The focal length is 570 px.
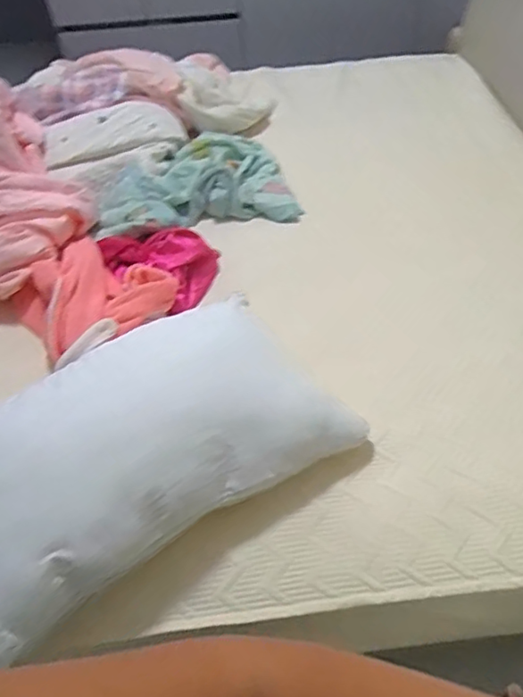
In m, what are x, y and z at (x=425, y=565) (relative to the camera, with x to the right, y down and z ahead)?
(0.249, 0.327, 0.878)

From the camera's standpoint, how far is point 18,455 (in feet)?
2.827

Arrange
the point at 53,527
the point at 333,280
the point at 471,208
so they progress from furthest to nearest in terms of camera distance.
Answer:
the point at 471,208 → the point at 333,280 → the point at 53,527

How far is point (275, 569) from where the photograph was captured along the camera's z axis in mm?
905

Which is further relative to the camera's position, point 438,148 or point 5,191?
point 438,148

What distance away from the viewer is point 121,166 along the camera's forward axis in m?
1.580

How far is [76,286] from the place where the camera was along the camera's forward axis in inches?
48.58

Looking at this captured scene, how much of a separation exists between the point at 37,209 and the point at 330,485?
0.915m

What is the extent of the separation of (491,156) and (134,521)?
1.461 meters

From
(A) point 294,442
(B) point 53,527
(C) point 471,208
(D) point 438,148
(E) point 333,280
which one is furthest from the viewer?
(D) point 438,148

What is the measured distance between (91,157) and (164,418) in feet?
3.165

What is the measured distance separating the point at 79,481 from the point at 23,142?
108.7 centimetres

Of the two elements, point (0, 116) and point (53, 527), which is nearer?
point (53, 527)

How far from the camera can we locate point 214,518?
36.29 inches

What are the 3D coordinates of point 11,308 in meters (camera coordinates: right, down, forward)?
(-0.574, -0.094, 1.349)

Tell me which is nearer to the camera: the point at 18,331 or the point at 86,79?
the point at 18,331

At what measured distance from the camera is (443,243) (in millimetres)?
1428

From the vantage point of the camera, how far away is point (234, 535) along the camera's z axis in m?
0.931

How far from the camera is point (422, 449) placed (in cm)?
99.8

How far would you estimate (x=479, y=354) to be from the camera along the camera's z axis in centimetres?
114.2

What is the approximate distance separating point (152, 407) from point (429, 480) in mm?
475

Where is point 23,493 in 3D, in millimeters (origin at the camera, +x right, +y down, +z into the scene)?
(-331, 201, 834)

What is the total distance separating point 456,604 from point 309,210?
3.329 ft
